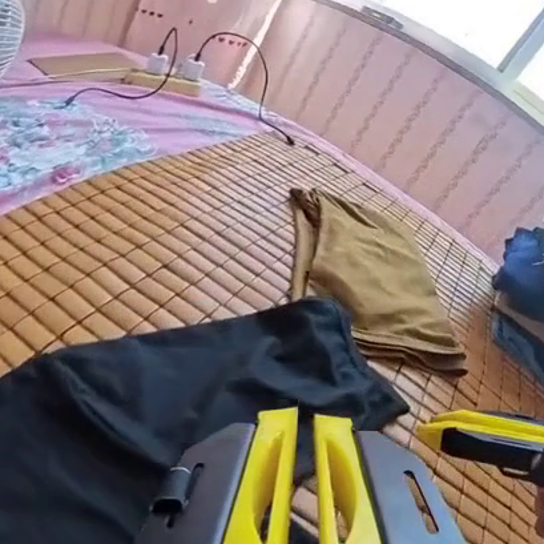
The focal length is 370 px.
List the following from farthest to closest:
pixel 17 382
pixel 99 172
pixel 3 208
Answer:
pixel 99 172 > pixel 3 208 > pixel 17 382

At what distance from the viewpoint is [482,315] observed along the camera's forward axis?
588mm

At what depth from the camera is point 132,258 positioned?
39.5 cm

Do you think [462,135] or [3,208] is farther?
[462,135]

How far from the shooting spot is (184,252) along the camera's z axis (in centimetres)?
43.0

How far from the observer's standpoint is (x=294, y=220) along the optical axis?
1.860 feet

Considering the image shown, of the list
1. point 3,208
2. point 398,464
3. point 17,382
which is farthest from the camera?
point 3,208

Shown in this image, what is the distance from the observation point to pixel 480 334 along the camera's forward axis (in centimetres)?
53.7

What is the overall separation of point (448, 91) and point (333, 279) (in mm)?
1123

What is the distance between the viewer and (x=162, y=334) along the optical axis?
32.3cm

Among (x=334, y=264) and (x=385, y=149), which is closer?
(x=334, y=264)

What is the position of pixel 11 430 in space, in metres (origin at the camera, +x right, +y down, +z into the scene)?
(-0.186, 0.092, 0.212)

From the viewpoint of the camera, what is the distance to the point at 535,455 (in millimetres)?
178

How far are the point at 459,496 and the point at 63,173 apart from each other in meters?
0.624

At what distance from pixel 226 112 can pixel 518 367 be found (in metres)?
0.803

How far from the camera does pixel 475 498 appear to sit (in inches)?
11.45

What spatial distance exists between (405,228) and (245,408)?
46.6cm

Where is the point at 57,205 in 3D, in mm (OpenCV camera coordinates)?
(-255, -97, 431)

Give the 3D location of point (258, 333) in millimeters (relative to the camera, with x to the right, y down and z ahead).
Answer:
(-13, 58, 360)

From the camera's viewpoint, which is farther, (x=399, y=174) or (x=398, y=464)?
(x=399, y=174)

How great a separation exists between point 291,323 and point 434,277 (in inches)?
14.46

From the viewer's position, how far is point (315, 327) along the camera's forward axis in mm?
363

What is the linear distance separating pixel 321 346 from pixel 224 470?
0.274m
